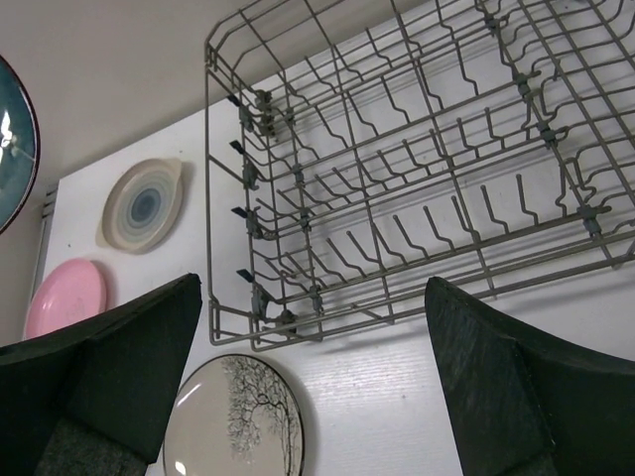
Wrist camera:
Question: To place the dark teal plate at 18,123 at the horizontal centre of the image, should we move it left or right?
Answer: right

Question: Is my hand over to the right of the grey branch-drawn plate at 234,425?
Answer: yep

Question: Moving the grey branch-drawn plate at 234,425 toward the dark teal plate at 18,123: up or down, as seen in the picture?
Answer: up

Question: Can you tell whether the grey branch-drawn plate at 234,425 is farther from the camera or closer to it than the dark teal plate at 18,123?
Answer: farther

